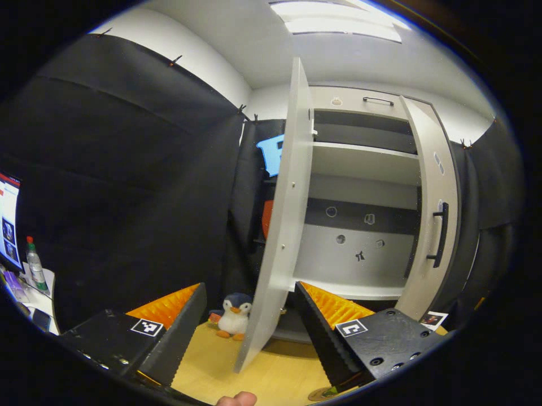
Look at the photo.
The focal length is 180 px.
- Is point (228,296) or is point (243,69) the farther one from the camera?
= point (243,69)
- What's the depth of point (279,209) in this frame in millimetres?
= 219
- Taking depth into account, what's the distance between point (136,204) and point (243,69) in millimetres?
= 2352
- Out of point (132,204) and point (257,122), which is closer in?
= point (132,204)
